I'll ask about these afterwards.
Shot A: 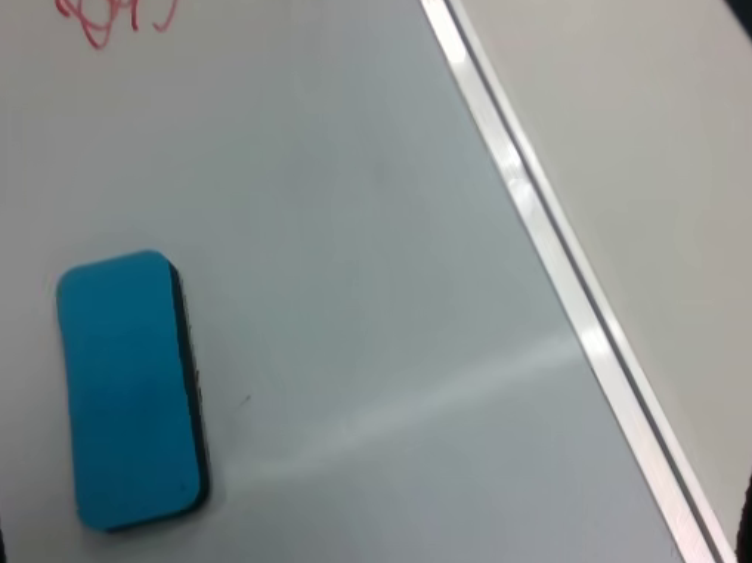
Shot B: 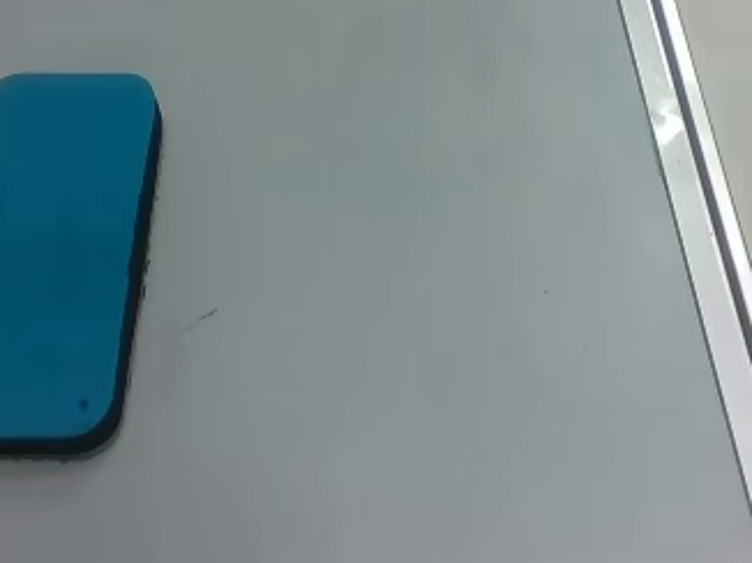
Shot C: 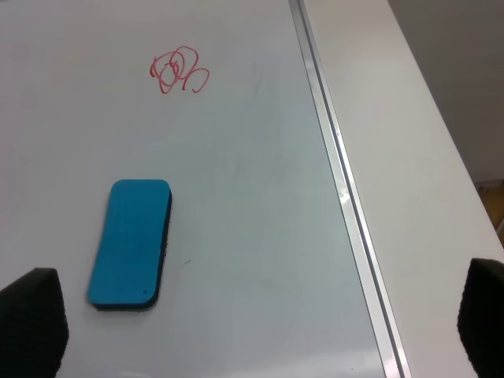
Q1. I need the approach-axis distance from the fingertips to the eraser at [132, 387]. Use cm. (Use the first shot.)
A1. 24.8 cm

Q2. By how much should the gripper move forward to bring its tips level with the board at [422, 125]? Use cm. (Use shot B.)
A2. 31.8 cm

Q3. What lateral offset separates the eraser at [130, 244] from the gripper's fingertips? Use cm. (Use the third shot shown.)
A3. 10.6 cm to the left

